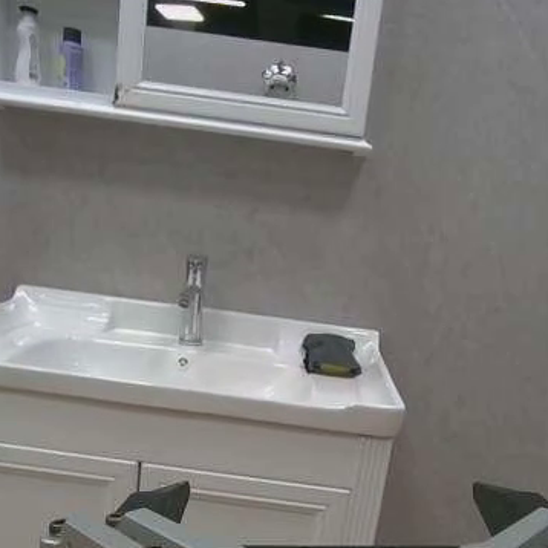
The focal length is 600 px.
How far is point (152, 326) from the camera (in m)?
1.26
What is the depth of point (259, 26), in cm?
108.0
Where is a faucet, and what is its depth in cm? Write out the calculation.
Location: (190, 299)
Opposite edges: (189, 345), (194, 255)
Size in the image = sqrt((194 - 189)^2 + (345 - 255)^2) = 90 px
True size: about 18.5 cm
Depth = focal length * true size / size in the image = 600 * 18.5 / 90 = 123.3 cm
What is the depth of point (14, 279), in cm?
126.3
